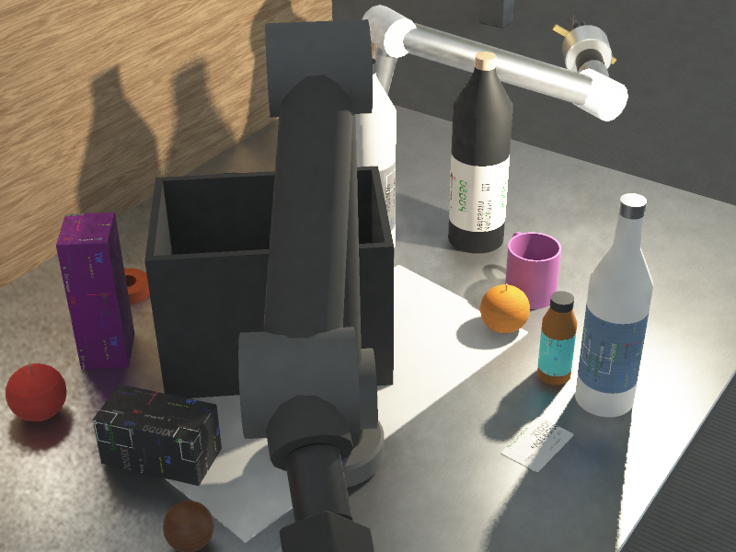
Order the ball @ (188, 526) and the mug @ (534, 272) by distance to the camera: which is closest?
Looks like the ball.

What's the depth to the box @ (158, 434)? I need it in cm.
Somewhere near 130 cm.

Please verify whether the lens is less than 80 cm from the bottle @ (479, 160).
No

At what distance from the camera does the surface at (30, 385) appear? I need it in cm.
Roughly 140 cm.

